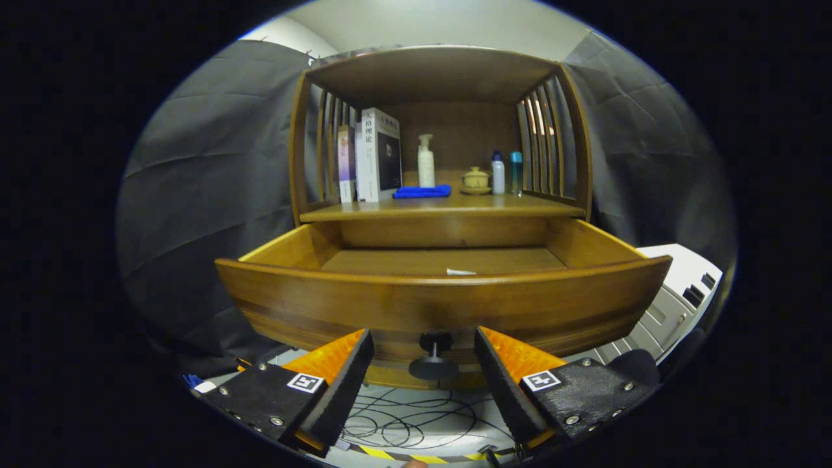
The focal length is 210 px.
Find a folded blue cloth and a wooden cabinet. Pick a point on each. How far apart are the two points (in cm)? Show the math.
Folded blue cloth: pixel (423, 192), depth ~ 52.0 cm
Wooden cabinet: pixel (442, 130), depth ~ 58.5 cm
Gap in the image plane ~ 26.9 cm
Depth gap = 58.5 - 52.0 = 6.5 cm
Straight-line distance = sqrt(gap in the image plane**2 + depth gap**2) = sqrt(26.9**2 + 6.5**2) = 27.7 cm
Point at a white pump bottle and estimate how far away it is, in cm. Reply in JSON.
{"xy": [425, 162], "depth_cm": 53.1}
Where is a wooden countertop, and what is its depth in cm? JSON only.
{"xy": [448, 206], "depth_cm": 36.3}
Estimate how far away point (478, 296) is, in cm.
14.5
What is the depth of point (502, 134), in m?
0.566
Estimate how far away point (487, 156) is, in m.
0.602
